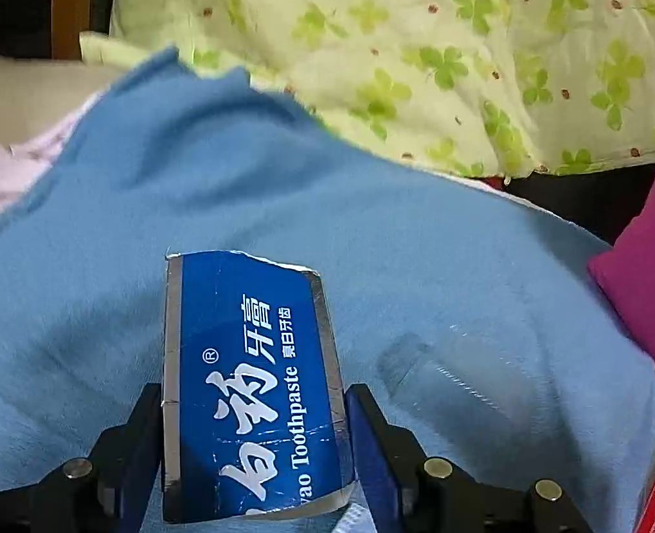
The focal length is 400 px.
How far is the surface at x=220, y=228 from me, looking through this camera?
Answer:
32.8 centimeters.
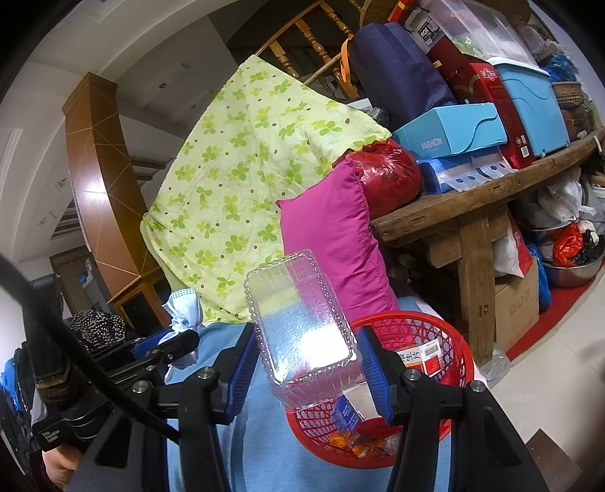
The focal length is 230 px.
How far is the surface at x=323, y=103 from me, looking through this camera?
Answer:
71.6 centimeters.
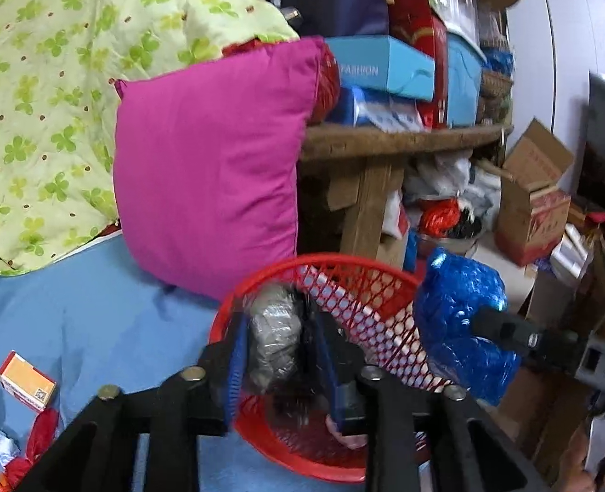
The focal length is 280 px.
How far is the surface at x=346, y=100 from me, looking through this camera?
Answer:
47.9 centimeters.
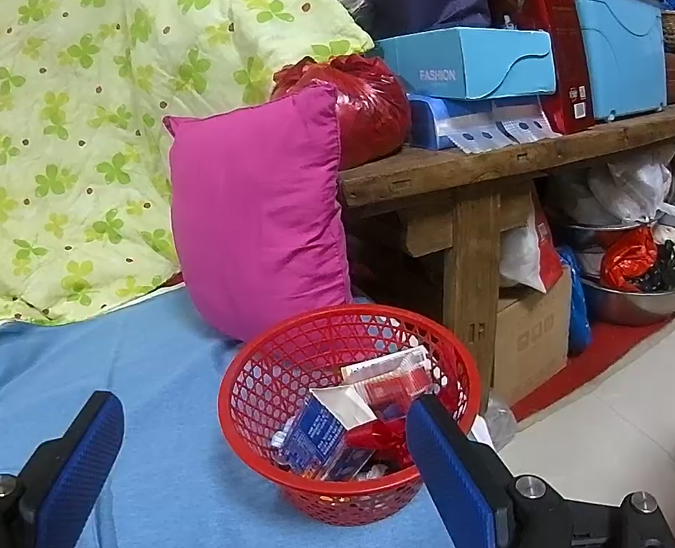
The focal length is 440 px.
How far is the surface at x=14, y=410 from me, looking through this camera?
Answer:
59.6 centimeters.
